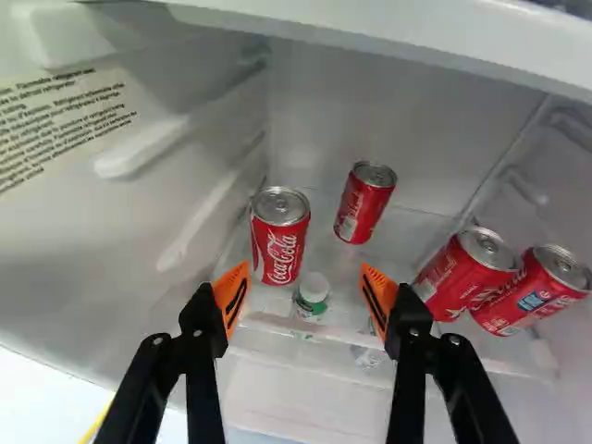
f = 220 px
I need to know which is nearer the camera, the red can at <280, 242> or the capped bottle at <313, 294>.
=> the red can
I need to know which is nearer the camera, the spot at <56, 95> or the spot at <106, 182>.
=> the spot at <56, 95>
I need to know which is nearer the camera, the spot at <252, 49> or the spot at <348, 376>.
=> the spot at <252, 49>
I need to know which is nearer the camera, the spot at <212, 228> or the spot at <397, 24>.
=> the spot at <397, 24>
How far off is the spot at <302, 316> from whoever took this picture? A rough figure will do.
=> approx. 31cm
